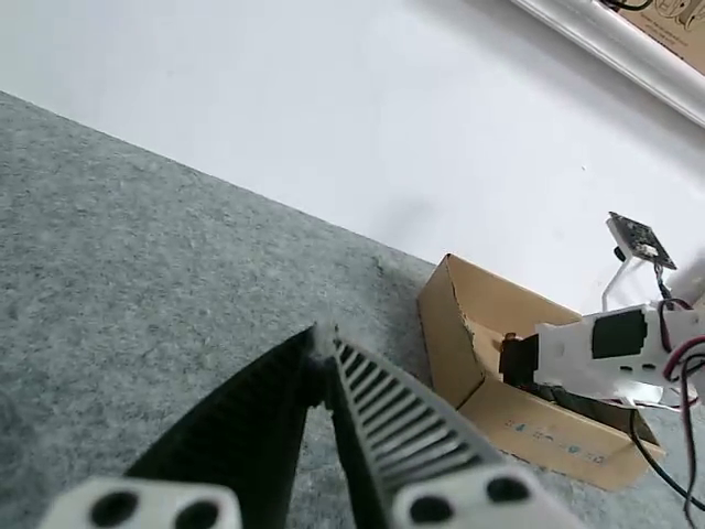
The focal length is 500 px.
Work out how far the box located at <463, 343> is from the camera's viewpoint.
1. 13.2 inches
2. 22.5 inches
1
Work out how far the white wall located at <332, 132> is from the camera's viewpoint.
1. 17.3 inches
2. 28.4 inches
1
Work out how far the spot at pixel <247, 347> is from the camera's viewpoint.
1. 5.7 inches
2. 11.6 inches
2
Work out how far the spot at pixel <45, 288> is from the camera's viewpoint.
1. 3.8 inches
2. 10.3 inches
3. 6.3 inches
2
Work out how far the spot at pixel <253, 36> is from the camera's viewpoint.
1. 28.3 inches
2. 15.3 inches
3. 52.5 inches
2
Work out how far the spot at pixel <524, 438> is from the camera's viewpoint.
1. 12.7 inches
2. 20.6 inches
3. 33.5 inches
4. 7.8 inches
1
